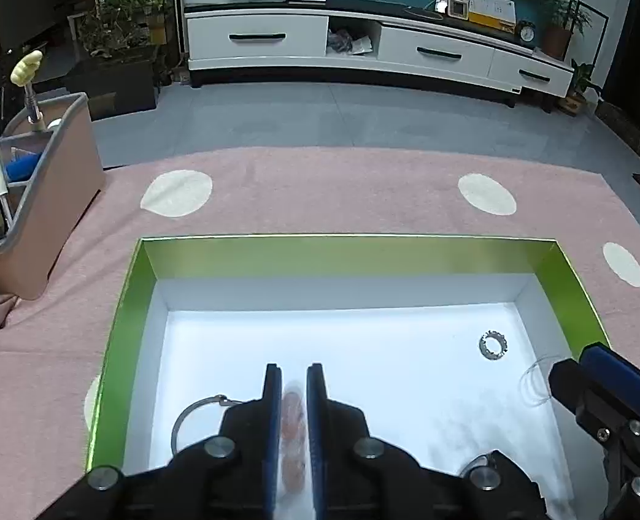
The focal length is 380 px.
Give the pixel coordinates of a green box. (341, 249)
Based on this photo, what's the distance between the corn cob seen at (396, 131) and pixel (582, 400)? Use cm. Not visible.
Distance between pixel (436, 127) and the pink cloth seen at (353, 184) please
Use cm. 129.3
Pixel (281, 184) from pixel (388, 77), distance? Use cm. 157.6
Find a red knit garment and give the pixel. Can't see any red knit garment.
